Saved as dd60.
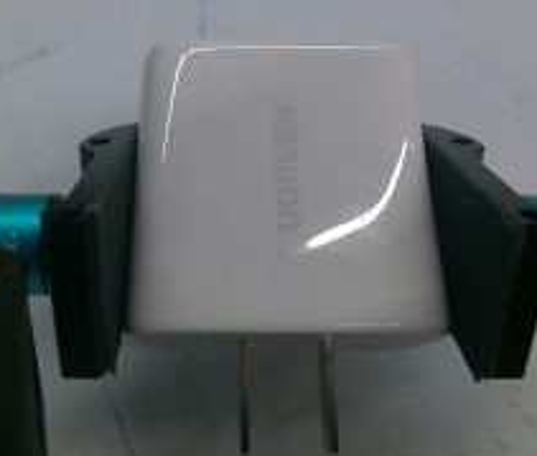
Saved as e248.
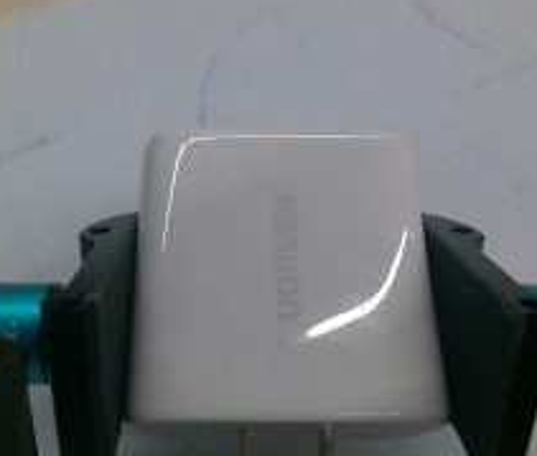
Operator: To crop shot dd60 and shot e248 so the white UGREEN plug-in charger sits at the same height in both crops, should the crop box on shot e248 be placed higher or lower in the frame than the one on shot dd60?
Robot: Lower.
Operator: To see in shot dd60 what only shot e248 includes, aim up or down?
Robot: Up.
